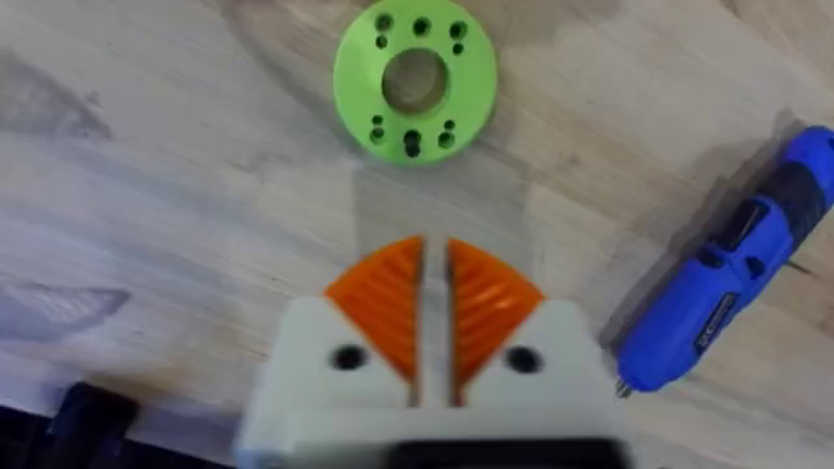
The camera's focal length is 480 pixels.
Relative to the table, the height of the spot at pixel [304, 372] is 7.8 inches.
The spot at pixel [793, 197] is 1.3 inches above the table.
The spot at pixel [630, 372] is 1.2 inches above the table.
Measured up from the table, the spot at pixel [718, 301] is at 1.6 inches.
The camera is 11.0 inches above the table.
